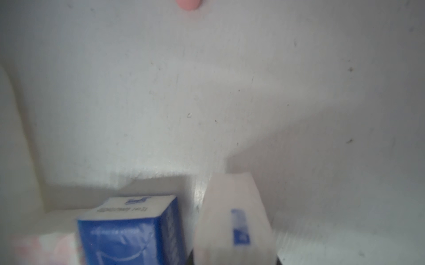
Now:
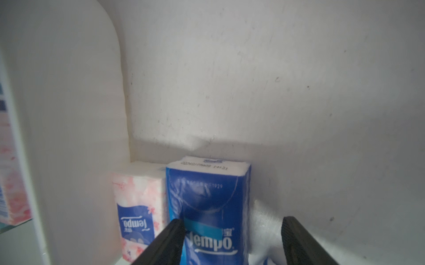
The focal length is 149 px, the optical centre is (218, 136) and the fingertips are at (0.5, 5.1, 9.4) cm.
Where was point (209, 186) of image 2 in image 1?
[125, 232]
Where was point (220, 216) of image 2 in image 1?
[140, 261]
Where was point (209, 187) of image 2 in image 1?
[125, 234]
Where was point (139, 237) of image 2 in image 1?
out of view
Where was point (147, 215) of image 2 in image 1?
out of view
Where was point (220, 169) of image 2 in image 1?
[138, 211]
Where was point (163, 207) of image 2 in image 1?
[80, 262]
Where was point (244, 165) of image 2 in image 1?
[166, 201]
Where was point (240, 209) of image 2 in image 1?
[160, 249]
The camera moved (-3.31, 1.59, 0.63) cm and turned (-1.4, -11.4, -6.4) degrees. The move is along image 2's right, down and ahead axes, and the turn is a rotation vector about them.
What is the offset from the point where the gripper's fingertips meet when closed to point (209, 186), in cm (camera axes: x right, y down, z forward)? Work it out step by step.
In image 1: (125, 232)
Lens distortion: small
With the camera's turn undone = (125, 232) rotated by (1.4, 11.4, 6.4) degrees = (155, 210)
Disparity in x = 155 - 209 = -54 px
Pixels from centre = 155 - 218 = -63 px
Depth = (focal length * move right - pixels from centre * move ahead) / disparity = (149 * (-3.31) - (-63) * 0.63) / (-54) = (-493.19 - (-39.69)) / (-54) = -453.5 / (-54) = 8.4 cm
Right of the camera ~ -0.5 cm
Down from the camera ~ 2.6 cm
From the fingertips = (right, down, depth) - fingertips = (-0.5, 2.6, 8.4) - (0.5, 5.1, 9.4) = (-1.0, -2.5, -1.0) cm
Is that point where the fingertips would close? no
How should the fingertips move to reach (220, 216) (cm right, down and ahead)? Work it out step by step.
In image 1: (140, 261)
Lens distortion: small
With the camera's turn undone = (140, 261) rotated by (1.4, 11.4, 6.4) degrees = (164, 238)
Disparity in x = 164 - 220 = -56 px
Pixels from centre = 164 - 218 = -54 px
Depth = (focal length * move right - pixels from centre * move ahead) / disparity = (149 * (-3.31) - (-54) * 0.63) / (-56) = (-493.19 - (-34.02)) / (-56) = -459.17 / (-56) = 8.2 cm
Right of the camera ~ 0.1 cm
Down from the camera ~ 4.1 cm
From the fingertips = (right, down, depth) - fingertips = (0.1, 4.1, 8.2) - (0.5, 5.1, 9.4) = (-0.4, -1.0, -1.2) cm
Is that point where the fingertips would close? maybe
